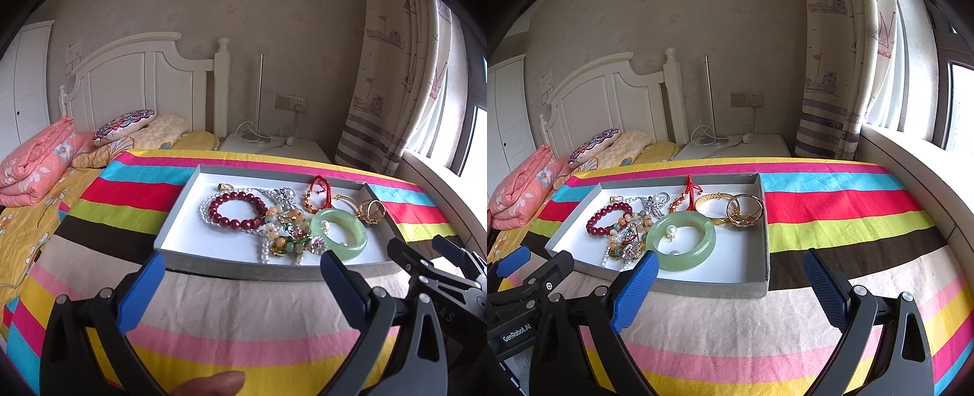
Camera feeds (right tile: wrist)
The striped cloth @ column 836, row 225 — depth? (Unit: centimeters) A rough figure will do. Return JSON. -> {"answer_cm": 21}
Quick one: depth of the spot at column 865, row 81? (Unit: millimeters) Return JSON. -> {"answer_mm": 308}
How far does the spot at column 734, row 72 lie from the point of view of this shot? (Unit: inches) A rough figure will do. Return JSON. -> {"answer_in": 32}
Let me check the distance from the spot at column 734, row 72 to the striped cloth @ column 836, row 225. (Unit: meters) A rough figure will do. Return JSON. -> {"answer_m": 0.94}
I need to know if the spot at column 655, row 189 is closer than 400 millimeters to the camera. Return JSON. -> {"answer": true}
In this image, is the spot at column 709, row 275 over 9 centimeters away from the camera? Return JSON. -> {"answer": true}
